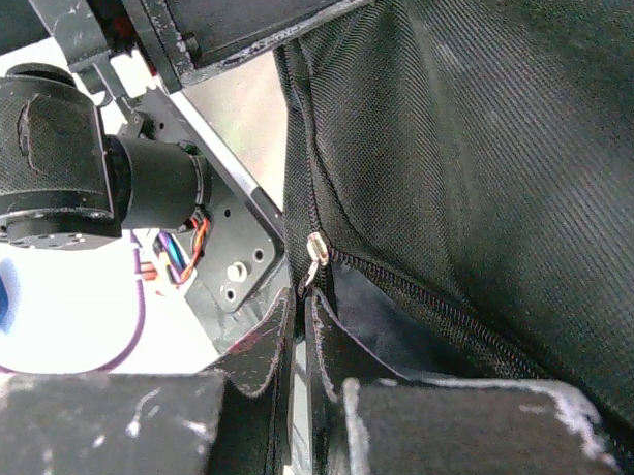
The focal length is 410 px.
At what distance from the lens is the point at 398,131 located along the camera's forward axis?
0.176 meters

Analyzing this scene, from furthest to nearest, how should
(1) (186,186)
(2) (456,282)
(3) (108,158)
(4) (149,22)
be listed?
1. (1) (186,186)
2. (3) (108,158)
3. (2) (456,282)
4. (4) (149,22)

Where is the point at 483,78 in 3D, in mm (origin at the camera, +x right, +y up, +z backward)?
(59, 57, -144)

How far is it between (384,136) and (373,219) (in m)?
0.037

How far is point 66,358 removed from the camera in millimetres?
446

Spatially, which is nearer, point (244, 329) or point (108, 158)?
point (108, 158)

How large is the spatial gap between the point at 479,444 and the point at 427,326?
145 mm

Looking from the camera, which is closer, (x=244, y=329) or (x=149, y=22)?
(x=149, y=22)

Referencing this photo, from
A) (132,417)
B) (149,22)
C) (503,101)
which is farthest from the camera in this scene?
(503,101)

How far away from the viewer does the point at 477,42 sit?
0.147 m

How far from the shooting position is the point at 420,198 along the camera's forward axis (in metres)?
0.173

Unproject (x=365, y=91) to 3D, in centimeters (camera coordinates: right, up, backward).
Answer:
(2.1, 6.5, -18.0)

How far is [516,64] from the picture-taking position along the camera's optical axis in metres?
0.139

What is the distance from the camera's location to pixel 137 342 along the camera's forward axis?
36.3 centimetres

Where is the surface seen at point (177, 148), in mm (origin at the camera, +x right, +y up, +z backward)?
(-98, 63, -282)

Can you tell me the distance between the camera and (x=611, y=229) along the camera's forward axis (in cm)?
12.2

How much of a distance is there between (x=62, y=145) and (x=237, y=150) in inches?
4.56

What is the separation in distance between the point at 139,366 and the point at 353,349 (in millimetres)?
333

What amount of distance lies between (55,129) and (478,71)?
18.8 centimetres

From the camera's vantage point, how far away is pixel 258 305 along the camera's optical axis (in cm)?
27.6

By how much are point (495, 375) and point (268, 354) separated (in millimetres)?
107

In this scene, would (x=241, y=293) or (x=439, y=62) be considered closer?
(x=439, y=62)

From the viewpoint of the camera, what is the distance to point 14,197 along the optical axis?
17.7cm
